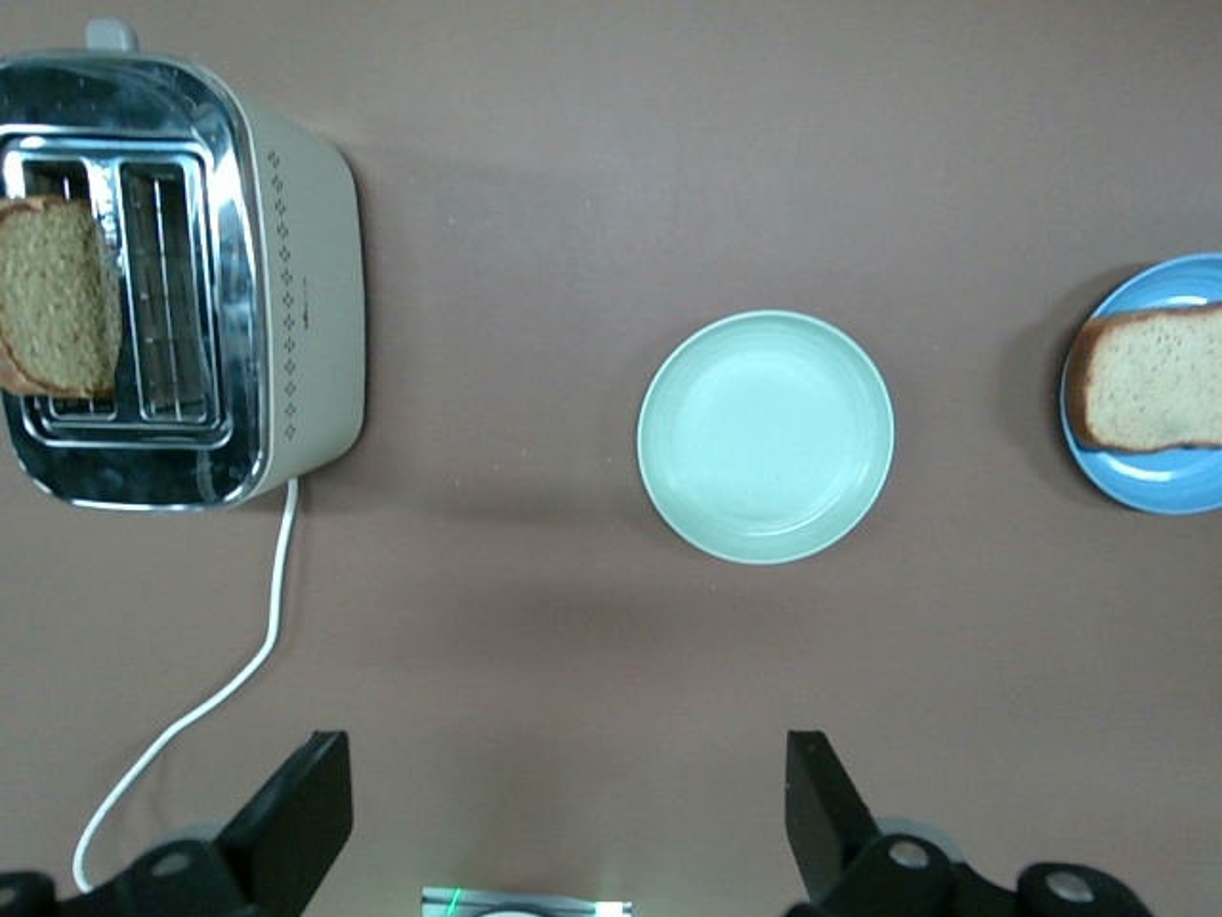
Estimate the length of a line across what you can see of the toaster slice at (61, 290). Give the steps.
Physical span ≈ 10.8 cm
Opposite edges: (61, 197), (61, 398)
Span in the image = 398 − 197 = 201 px
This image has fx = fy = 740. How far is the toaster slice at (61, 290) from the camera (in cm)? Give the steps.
Depth = focal length × physical span / span in the image = 740 × 10.8 / 201 = 39.8 cm
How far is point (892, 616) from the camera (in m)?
0.626
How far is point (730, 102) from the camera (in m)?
0.551
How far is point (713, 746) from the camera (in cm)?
65.2
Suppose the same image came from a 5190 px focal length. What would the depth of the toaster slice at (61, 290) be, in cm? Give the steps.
Depth = focal length × physical span / span in the image = 5190 × 10.8 / 201 = 278.9 cm
